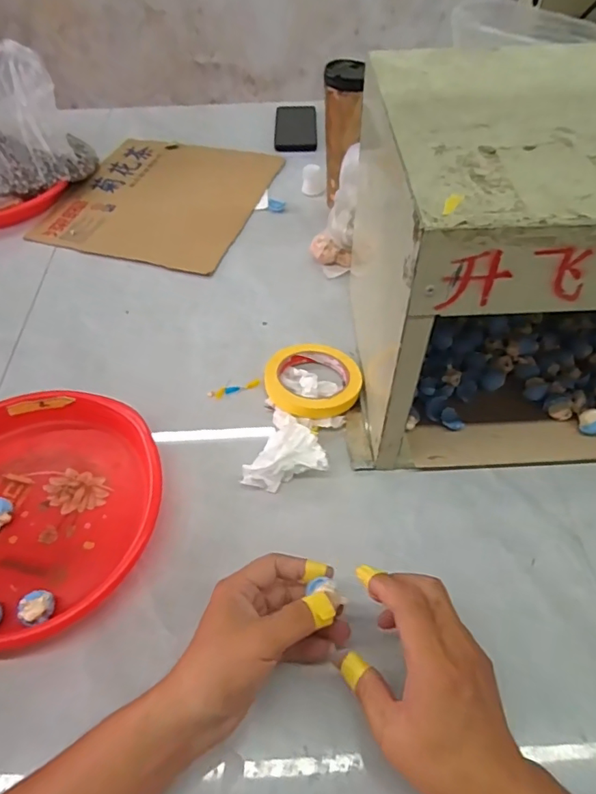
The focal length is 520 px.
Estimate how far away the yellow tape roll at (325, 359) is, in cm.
59.2
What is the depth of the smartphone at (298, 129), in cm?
98.5
